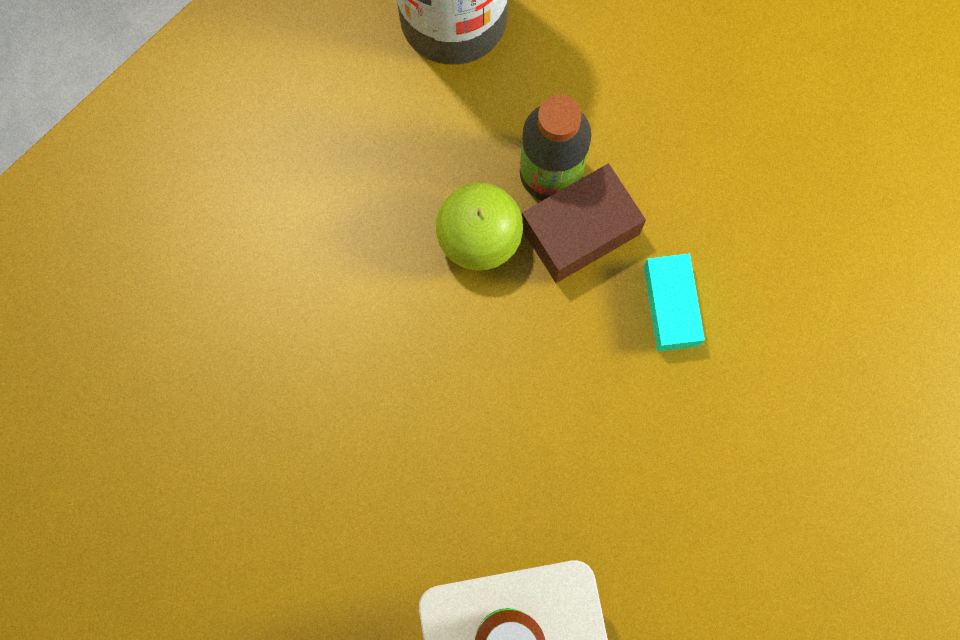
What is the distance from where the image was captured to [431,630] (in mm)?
773

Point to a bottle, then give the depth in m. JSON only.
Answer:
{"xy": [554, 146], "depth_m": 0.829}

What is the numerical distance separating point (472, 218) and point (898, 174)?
0.345 m

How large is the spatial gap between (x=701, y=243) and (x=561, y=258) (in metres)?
0.120

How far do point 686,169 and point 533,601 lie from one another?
0.363m

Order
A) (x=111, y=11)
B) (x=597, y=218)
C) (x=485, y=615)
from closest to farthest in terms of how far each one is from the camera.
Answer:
(x=485, y=615)
(x=597, y=218)
(x=111, y=11)

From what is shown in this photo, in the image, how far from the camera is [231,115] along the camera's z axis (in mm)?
937

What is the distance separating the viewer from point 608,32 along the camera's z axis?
952 millimetres

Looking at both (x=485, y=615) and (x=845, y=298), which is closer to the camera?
(x=485, y=615)

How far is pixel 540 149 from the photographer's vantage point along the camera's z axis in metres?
0.835

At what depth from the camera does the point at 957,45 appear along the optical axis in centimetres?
94.7

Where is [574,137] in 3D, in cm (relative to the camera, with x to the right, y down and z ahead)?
(6.7, -12.9, 82.7)

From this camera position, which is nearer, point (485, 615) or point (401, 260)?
point (485, 615)

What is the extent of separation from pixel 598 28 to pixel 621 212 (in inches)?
6.85

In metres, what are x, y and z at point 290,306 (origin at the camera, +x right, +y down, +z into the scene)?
(-0.146, -0.010, 0.901)

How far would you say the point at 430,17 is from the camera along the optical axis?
87.3 cm

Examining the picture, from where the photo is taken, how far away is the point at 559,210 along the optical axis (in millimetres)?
878

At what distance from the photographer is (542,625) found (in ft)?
2.537
